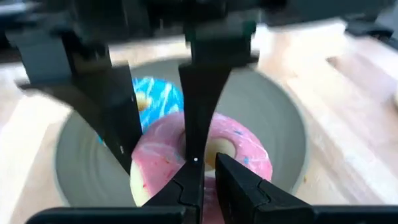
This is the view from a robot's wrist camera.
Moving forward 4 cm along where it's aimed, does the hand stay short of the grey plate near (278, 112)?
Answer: yes
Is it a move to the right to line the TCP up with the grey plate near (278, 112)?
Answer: yes
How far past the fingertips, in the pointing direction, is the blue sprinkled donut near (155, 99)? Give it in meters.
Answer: Approx. 0.09 m.
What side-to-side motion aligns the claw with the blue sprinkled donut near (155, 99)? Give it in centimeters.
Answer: Just about 4 cm to the left.
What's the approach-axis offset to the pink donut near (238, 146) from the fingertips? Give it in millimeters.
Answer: The pink donut near (238, 146): 14 mm.
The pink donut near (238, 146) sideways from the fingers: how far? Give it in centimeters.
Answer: Close to 2 cm to the right.
